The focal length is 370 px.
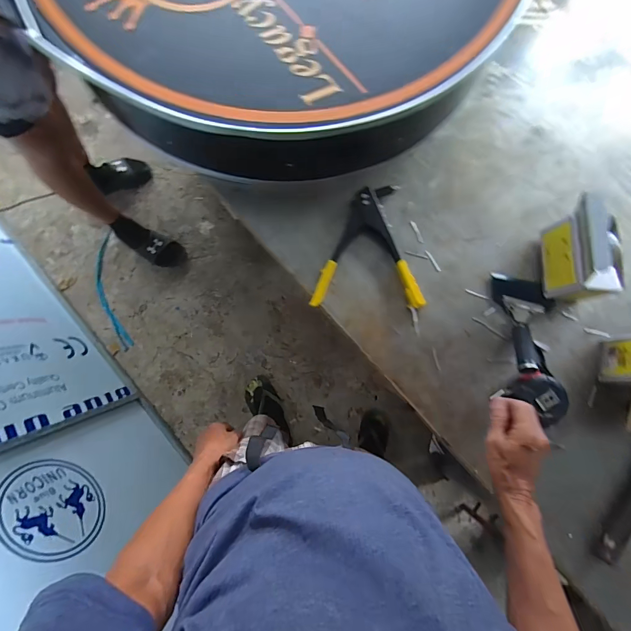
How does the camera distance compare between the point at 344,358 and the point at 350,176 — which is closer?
the point at 350,176

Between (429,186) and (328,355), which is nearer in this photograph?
(429,186)

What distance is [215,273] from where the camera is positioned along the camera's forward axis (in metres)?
1.46

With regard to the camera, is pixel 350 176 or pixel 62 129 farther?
pixel 62 129

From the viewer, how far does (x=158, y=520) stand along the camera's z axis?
449 millimetres

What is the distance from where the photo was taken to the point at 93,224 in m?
1.47

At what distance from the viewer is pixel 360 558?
0.28 metres

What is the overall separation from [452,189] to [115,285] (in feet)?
4.11

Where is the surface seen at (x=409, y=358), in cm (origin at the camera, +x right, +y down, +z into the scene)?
(16.7, 7.6, 65.3)

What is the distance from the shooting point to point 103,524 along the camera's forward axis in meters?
0.93

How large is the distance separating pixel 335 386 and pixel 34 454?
2.966ft

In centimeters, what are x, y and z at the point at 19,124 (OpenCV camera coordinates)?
(-69.7, -44.9, 87.2)

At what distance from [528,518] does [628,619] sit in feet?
1.25

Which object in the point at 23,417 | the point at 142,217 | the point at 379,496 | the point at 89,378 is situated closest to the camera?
the point at 379,496

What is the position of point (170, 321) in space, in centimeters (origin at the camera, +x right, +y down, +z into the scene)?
(-55.5, 2.5, 141.6)

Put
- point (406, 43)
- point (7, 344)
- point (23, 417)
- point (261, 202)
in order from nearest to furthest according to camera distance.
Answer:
point (406, 43) → point (261, 202) → point (23, 417) → point (7, 344)

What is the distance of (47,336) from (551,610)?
1.41 m

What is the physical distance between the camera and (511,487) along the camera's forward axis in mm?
470

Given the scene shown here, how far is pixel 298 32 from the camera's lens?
56.5 centimetres

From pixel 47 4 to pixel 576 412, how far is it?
1.07 m

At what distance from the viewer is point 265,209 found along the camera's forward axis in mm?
700

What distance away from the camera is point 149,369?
4.495 feet

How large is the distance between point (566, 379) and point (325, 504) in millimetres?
529
